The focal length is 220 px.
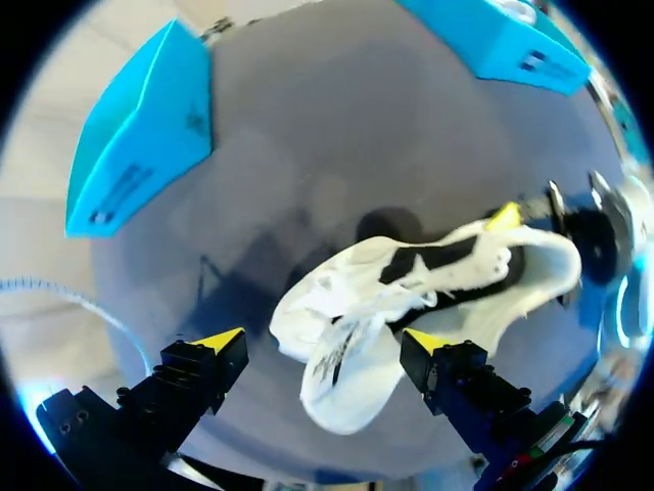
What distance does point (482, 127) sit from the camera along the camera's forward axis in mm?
190

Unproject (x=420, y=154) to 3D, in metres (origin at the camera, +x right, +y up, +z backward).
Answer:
(0.107, 0.107, -0.209)

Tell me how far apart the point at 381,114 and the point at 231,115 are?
0.685ft

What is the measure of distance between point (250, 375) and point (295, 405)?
7.6cm

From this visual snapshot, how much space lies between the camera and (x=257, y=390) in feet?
0.83

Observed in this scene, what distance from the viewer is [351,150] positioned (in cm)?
22.3

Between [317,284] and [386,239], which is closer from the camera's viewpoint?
[317,284]

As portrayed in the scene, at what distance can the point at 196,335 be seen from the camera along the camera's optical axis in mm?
269

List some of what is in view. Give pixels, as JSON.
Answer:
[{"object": "tongue", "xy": [354, 393]}]

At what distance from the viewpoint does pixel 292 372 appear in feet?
0.80

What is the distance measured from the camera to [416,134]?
20.8 centimetres

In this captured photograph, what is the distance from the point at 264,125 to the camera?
239 millimetres

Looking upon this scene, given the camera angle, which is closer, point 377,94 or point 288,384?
point 377,94

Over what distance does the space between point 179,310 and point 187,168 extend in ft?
0.71

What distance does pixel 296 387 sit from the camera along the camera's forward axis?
243 mm

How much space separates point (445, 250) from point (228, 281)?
9.58 inches

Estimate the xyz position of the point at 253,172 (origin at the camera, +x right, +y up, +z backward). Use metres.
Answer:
(-0.087, 0.096, -0.243)

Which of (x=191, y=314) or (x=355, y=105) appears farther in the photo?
(x=191, y=314)
